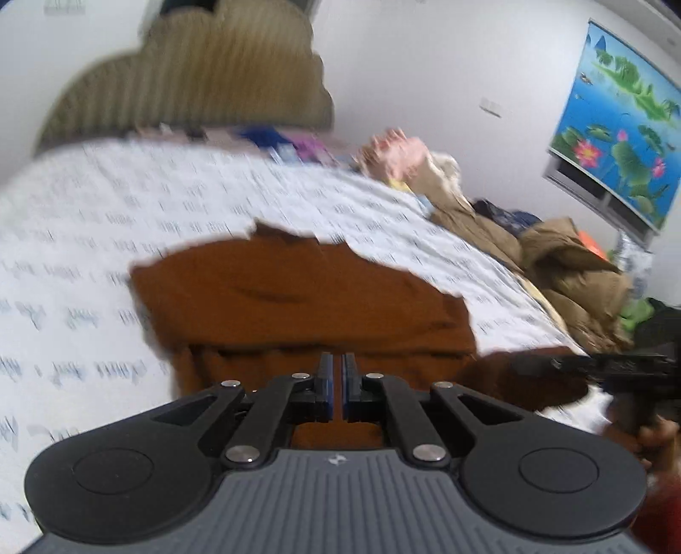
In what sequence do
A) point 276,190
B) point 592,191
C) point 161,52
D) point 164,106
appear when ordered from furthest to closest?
1. point 592,191
2. point 164,106
3. point 161,52
4. point 276,190

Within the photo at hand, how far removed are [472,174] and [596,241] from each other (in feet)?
3.725

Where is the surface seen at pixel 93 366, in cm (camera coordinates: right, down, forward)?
(-20.8, 7.1, 20.8)

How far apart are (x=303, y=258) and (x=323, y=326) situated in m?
0.147

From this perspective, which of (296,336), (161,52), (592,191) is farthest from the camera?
(592,191)

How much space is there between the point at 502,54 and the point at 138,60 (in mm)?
2281

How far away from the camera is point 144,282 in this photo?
292 mm

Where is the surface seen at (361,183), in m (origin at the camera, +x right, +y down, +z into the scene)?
(0.076, -0.288, 0.883)

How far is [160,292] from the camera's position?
0.285 metres

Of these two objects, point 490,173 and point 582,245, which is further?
point 490,173

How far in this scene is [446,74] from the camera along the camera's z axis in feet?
6.163

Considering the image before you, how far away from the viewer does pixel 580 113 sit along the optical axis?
151.2 cm

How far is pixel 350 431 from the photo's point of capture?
0.253m

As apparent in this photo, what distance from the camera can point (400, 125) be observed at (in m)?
2.175

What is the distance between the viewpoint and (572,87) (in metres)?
1.474

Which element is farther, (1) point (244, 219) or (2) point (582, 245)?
(2) point (582, 245)

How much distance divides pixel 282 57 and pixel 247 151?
0.845 meters

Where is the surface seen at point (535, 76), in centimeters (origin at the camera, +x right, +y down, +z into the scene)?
(143.5, -148.2, 158.7)

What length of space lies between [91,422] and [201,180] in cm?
52.7

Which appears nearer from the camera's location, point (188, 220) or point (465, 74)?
point (188, 220)

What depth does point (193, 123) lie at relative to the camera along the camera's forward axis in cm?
123.9

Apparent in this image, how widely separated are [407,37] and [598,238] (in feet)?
6.957

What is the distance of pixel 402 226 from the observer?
72.4cm
